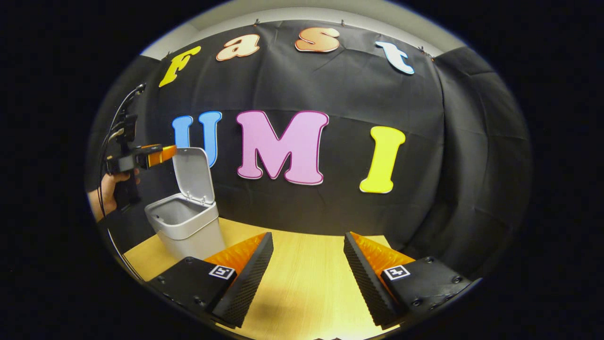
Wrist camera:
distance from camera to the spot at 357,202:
61.6 centimeters
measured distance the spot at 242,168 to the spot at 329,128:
39.6 centimeters
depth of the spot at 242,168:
59.3 centimeters
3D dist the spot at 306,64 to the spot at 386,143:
49.5 centimeters
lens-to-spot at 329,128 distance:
52.7 centimeters
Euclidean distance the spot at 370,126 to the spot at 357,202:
36.8 centimeters
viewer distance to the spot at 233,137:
55.9 centimeters
